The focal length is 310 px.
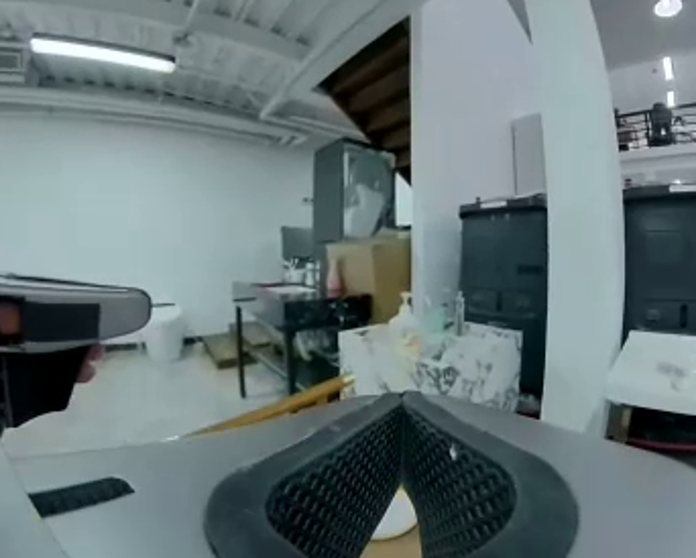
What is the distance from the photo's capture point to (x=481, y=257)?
1380 millimetres

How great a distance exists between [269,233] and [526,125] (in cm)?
309.8

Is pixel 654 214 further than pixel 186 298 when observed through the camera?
No

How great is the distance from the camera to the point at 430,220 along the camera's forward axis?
1.579m

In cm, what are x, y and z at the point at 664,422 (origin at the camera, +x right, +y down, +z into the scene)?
(109.2, 56.4, 70.8)

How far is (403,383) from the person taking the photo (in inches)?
31.66

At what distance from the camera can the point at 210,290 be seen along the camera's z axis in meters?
3.517

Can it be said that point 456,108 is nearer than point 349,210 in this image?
Yes

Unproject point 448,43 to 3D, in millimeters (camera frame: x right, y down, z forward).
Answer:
(614, -1544, 1601)

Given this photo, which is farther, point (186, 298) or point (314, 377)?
point (186, 298)

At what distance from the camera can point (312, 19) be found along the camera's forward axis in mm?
1907

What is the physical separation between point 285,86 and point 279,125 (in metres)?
0.875

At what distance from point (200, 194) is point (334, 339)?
2.458 meters

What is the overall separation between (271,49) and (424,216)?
74.09 inches

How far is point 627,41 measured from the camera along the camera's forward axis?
271.6cm

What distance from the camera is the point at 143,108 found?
2.671 metres

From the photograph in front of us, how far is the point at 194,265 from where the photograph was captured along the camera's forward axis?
340.7 cm

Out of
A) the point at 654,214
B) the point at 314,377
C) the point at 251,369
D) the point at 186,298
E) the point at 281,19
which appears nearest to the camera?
the point at 654,214

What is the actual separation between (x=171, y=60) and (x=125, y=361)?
106.45 inches

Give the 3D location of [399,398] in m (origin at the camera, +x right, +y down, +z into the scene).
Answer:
(0.017, 0.042, 0.104)

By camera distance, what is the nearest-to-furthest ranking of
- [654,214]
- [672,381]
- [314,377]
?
1. [672,381]
2. [654,214]
3. [314,377]

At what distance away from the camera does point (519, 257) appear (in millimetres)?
1217

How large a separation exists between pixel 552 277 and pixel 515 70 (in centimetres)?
249.3
